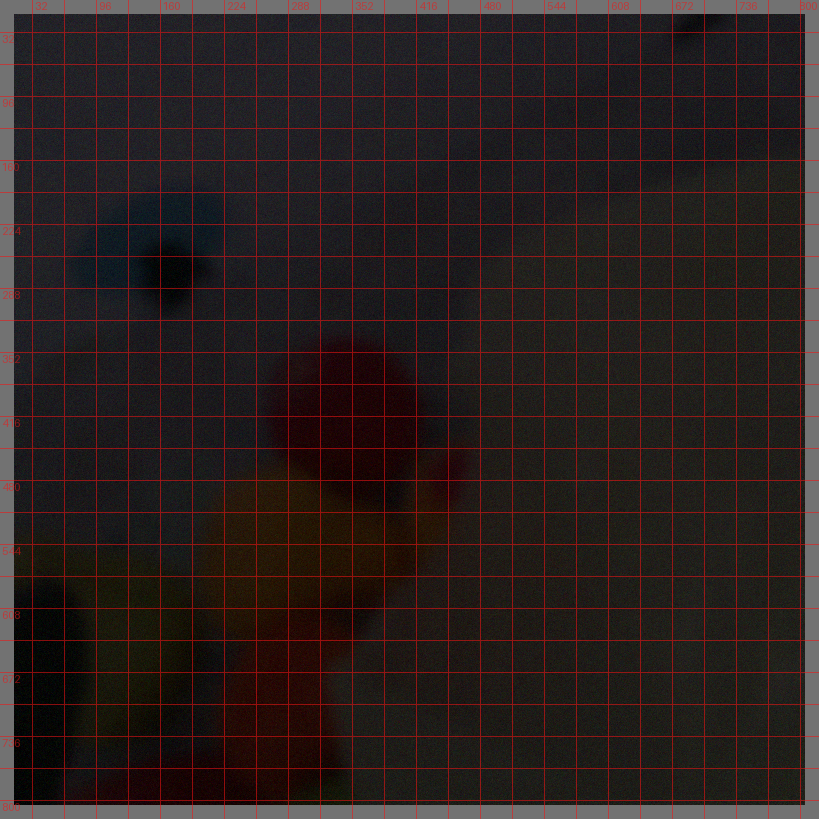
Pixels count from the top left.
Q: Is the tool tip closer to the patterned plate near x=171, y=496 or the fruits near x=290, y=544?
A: It's the fruits.
